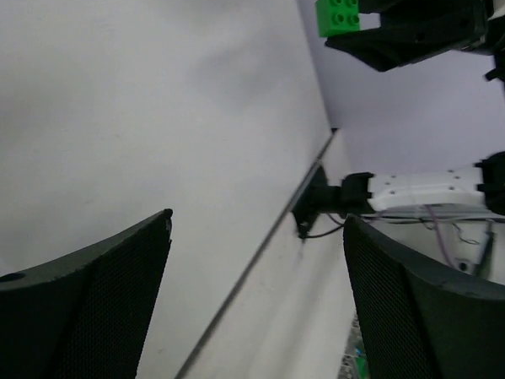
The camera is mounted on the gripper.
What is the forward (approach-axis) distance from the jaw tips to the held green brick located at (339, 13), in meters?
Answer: 0.209 m
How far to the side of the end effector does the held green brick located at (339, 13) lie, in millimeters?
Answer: right by 64 mm
